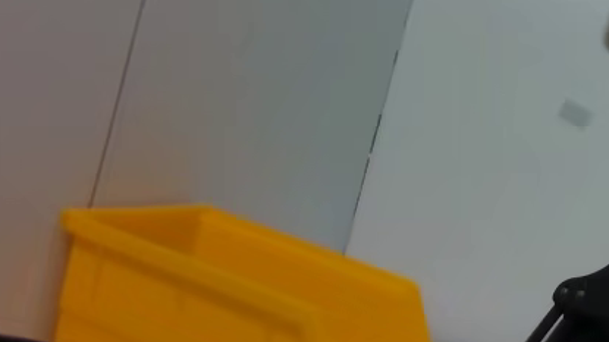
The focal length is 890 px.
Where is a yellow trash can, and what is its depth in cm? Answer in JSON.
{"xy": [239, 338], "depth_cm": 49.2}
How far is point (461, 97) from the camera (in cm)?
91.9
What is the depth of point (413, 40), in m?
0.941
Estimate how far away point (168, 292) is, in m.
0.512
